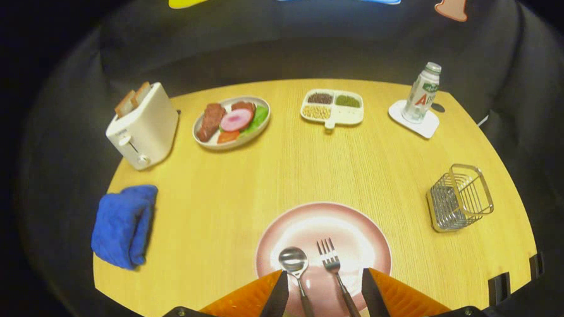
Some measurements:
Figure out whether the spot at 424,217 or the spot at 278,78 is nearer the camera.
spot at 424,217
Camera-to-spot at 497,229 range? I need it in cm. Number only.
22.7
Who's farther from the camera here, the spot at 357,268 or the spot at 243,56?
spot at 243,56
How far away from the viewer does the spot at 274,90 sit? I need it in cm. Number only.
64.2
